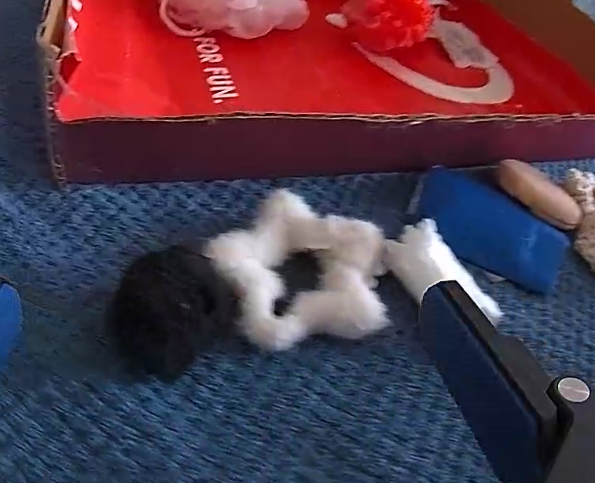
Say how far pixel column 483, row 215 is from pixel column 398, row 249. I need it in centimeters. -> The straight-line distance between pixel column 483, row 215 and pixel column 398, row 249 is 5.5 cm.
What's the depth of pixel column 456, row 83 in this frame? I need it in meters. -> The camera sees pixel column 456, row 83 at a depth of 0.311 m.
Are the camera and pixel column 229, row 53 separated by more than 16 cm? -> yes
